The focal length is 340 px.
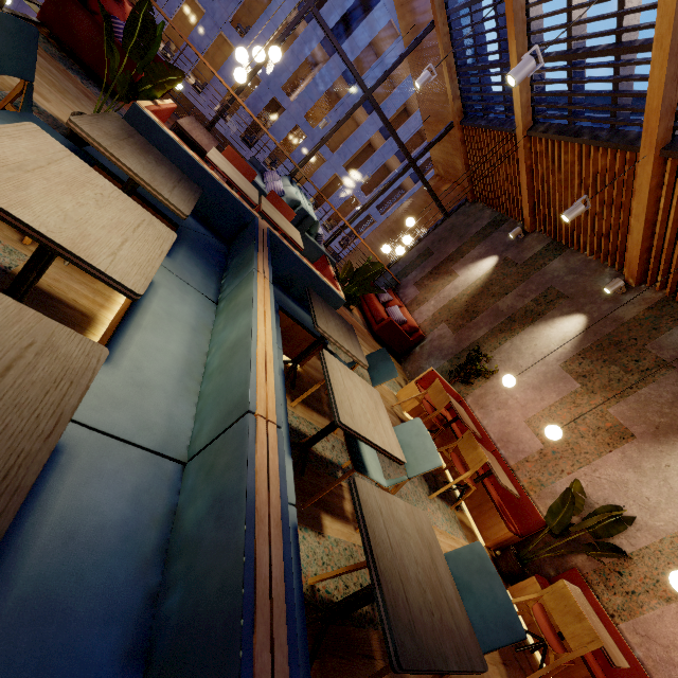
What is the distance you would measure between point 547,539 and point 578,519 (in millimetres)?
487

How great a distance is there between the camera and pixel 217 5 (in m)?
18.6

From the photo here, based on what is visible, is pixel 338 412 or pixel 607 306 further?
pixel 607 306

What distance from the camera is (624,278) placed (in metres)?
5.73

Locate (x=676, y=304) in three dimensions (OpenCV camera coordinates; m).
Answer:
(5.00, -0.51, 5.02)

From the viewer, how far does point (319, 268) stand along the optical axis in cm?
452

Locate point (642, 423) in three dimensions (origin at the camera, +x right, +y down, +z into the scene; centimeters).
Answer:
(405, 112, 452)

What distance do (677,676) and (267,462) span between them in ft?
16.6

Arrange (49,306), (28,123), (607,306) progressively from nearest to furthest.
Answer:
(28,123) < (49,306) < (607,306)

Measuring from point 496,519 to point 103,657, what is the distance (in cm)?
493

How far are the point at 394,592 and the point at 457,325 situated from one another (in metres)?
6.97

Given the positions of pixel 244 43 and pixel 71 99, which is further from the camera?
pixel 244 43

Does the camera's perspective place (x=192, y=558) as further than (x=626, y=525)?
No

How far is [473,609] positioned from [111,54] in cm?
454

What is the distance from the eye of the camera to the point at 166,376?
4.87ft

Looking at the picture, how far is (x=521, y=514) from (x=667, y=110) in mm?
5371

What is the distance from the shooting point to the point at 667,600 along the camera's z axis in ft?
11.8

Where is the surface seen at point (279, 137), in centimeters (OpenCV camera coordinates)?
(-401, -1353, 2273)

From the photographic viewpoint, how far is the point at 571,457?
484 centimetres

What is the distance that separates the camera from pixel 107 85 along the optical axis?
4.75 metres

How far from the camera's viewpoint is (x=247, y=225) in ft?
10.0

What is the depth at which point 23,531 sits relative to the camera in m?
0.81

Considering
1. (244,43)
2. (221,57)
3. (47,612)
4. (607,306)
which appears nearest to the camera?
(47,612)
